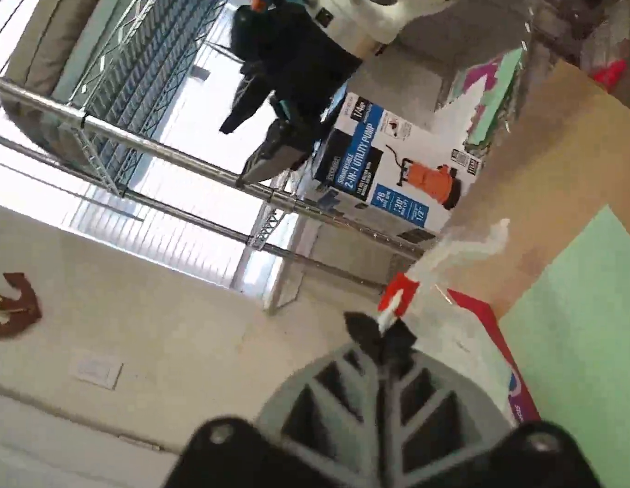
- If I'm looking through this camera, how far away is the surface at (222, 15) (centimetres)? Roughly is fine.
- Looks like 144 centimetres.
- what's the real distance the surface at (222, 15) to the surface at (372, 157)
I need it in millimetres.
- My estimate is 908 millimetres.
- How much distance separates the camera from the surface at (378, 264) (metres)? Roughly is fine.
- Roughly 1.36 metres from the viewpoint.
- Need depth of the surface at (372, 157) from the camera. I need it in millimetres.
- Roughly 888 millimetres from the viewpoint.
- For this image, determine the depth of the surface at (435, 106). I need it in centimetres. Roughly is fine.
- The camera is 149 centimetres from the surface at (435, 106).
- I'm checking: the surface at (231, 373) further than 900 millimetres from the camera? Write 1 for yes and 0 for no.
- 1
